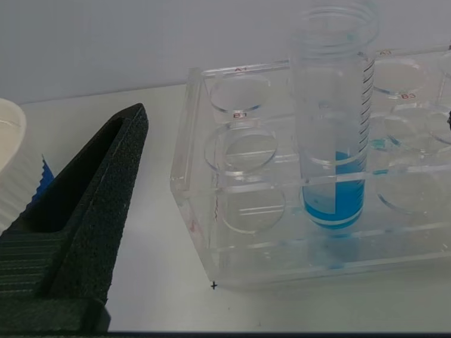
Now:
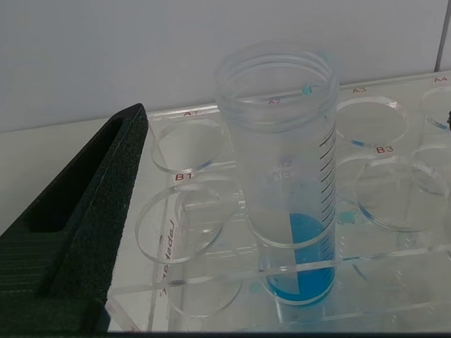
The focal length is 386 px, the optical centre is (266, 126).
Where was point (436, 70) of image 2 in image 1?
out of view
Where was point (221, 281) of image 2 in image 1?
[276, 192]
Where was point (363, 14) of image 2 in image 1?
out of view
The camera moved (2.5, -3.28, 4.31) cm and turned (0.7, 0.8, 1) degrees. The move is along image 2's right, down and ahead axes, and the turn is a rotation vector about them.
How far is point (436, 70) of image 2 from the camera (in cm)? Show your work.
Same point in image 1: out of view, so can't triangulate
Depth ≈ 29.2 cm
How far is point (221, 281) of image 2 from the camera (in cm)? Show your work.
Same point in image 1: (276, 192)
Lens distortion: small
With the camera's turn undone = (276, 192) rotated by (-0.7, -0.8, -1) degrees = (272, 197)
Disparity in y = 197 − 281 = -84 px
Pixels from centre = 197 − 126 = 71 px
Depth = (focal length × move down − pixels from centre × move ahead) / disparity = (386 × (-3.28) − 71 × 4.31) / (-84) = (-1266.08 − 306.01) / (-84) = -1572.09 / (-84) = 18.7 cm
